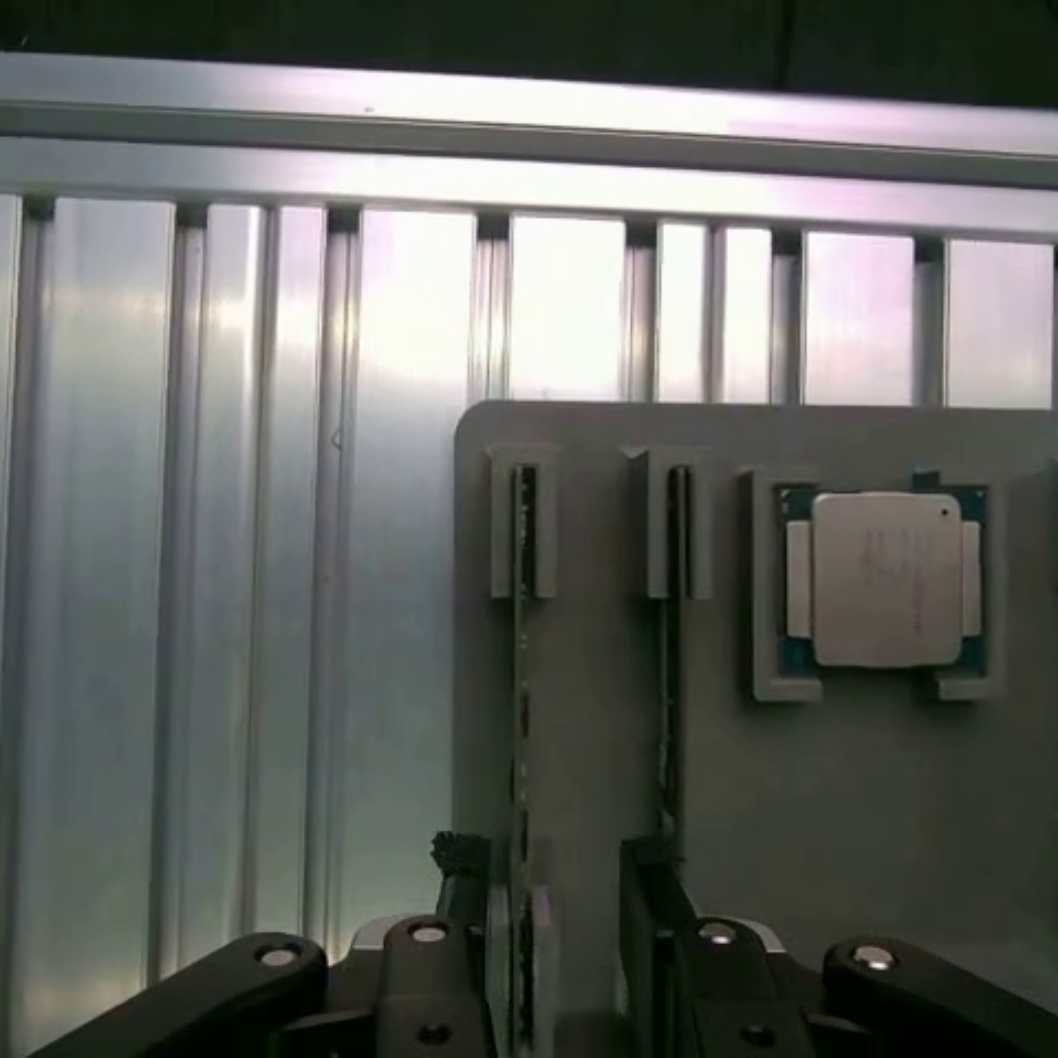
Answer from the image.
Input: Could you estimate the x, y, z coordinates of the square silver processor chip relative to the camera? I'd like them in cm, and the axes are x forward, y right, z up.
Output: (21.2, 9.1, -0.3)
